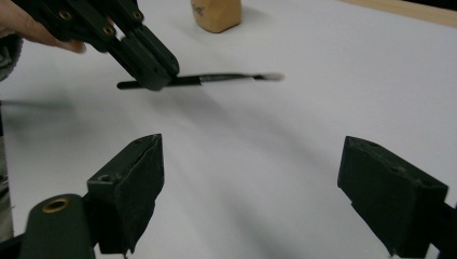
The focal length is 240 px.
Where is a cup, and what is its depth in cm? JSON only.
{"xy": [216, 12], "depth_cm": 34.2}
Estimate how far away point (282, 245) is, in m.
0.16
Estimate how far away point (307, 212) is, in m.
0.17
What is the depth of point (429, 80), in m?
0.24
